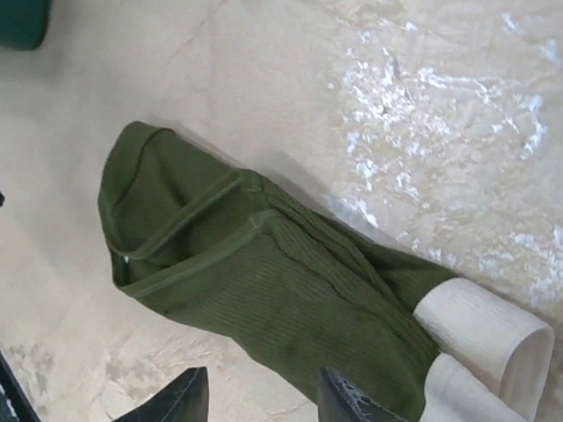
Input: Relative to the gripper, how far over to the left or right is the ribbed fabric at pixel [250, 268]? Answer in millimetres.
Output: Looks like 5 millimetres to the left.
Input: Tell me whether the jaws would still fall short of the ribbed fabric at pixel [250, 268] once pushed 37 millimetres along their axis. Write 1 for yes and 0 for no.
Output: 1
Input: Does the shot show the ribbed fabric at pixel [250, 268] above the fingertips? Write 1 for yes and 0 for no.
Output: 1.
